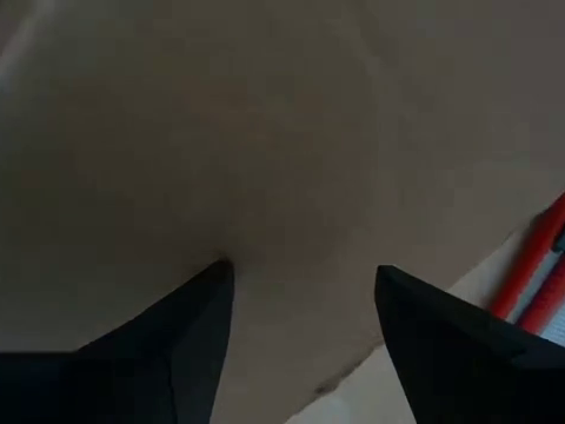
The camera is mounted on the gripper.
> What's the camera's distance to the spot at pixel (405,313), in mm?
88mm.
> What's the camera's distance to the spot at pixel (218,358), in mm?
91mm.
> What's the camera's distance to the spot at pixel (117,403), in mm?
43mm.
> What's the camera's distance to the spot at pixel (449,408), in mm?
72mm.
